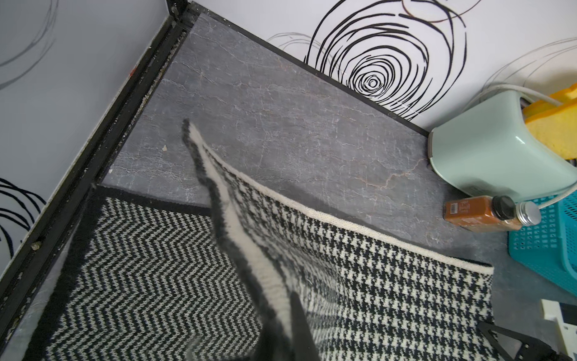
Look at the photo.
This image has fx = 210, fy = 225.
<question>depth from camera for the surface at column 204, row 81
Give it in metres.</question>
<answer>0.375m.</answer>
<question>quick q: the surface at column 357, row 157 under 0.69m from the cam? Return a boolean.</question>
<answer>True</answer>
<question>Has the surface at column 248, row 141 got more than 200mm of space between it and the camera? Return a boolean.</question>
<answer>True</answer>
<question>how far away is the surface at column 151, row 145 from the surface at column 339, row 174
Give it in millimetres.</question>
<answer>It comes to 332mm.</answer>
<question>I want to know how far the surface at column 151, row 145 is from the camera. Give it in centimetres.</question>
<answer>Close to 32.2cm.</answer>
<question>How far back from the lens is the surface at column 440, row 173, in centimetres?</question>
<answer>Depth: 47.2cm.</answer>
